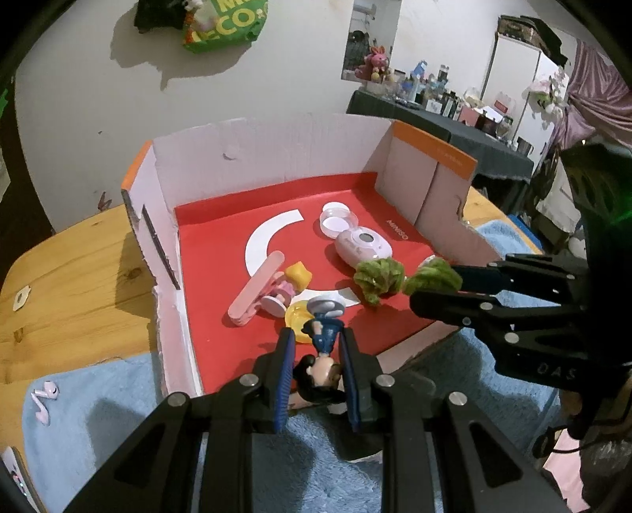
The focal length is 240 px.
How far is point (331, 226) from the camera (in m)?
0.256
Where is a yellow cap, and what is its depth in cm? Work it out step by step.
Pixel: (297, 273)
Opposite edges: (292, 265), (307, 286)
Apparent span = sqrt((307 - 292)^2 + (286 - 265)^2) = 26 px
Actual span ≈ 2.1 cm
Depth = focal length * actual span / apparent span = 240 * 2.1 / 26 = 19.4 cm
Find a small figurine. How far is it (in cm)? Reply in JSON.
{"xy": [316, 375], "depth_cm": 10.0}
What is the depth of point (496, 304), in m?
0.100
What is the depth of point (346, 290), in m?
0.204
